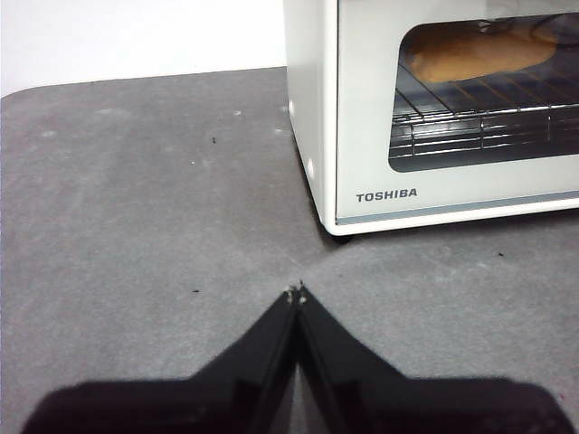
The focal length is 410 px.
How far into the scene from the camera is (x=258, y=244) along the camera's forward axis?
1.035 ft

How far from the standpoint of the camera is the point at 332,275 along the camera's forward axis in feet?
0.94

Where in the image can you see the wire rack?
[480, 113]

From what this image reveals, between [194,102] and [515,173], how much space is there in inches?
16.76

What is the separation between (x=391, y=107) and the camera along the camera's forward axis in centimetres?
23.5

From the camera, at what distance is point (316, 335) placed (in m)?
0.10

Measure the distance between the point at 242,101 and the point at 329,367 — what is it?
518 mm

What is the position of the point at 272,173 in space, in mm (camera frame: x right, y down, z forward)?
(-23, -43, 400)

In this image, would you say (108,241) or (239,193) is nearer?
(108,241)

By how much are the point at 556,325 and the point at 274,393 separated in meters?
0.23

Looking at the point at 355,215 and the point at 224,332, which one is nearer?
the point at 224,332

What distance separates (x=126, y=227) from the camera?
339mm

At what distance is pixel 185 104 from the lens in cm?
55.9

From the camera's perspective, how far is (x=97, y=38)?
0.62 meters

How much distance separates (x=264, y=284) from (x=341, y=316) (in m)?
0.06

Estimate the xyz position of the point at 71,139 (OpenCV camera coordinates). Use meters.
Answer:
(-0.261, -0.091, 0.480)

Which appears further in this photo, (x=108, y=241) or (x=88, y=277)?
(x=108, y=241)

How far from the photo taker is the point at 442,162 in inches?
10.34
